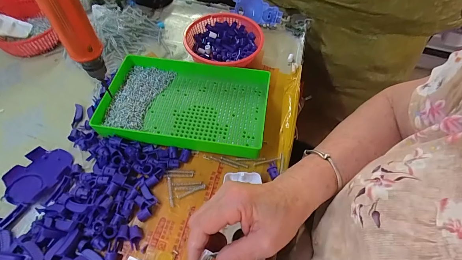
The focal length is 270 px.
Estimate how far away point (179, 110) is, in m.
0.40
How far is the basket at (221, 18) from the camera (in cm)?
48.0
